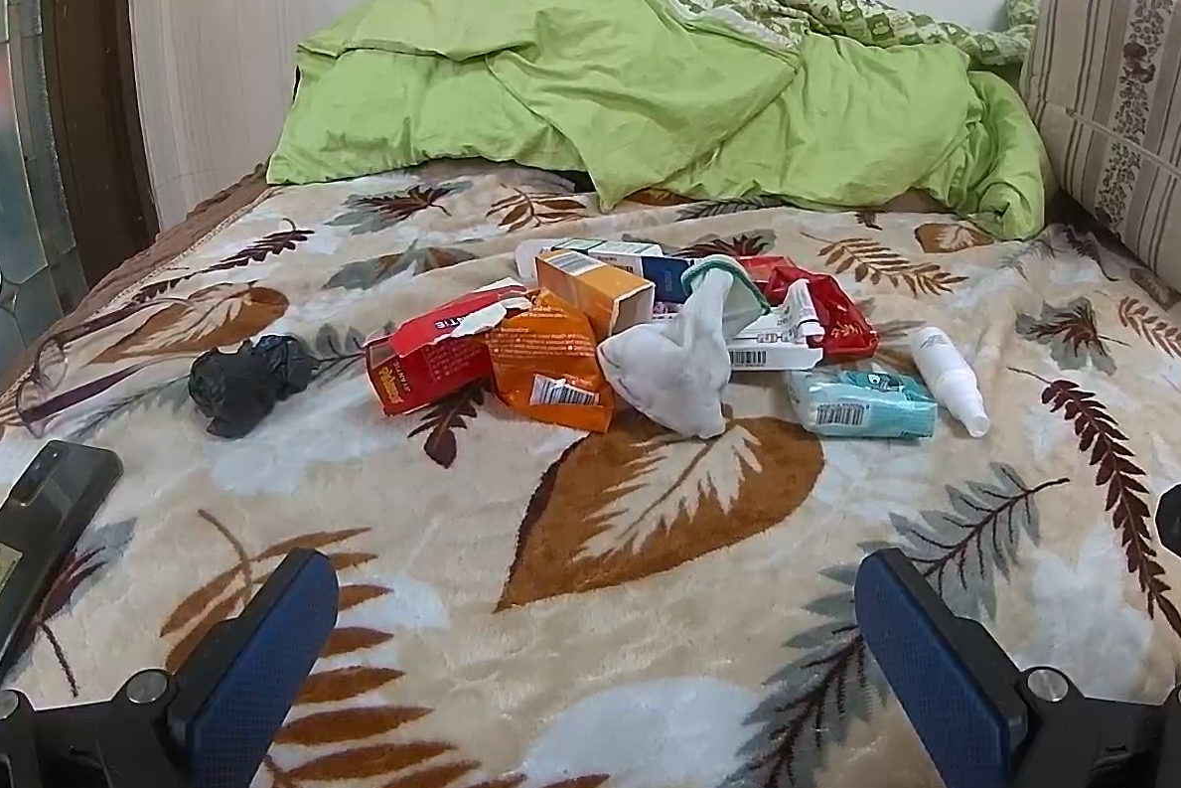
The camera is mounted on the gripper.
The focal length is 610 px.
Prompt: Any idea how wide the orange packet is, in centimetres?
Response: 5.3 centimetres

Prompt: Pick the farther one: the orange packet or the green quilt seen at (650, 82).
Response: the green quilt

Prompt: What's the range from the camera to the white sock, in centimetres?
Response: 28.1 centimetres

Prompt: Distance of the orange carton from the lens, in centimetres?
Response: 33.1 centimetres

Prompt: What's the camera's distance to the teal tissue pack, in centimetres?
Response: 28.7 centimetres

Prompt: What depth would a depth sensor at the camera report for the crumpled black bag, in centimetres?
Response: 29.1 centimetres

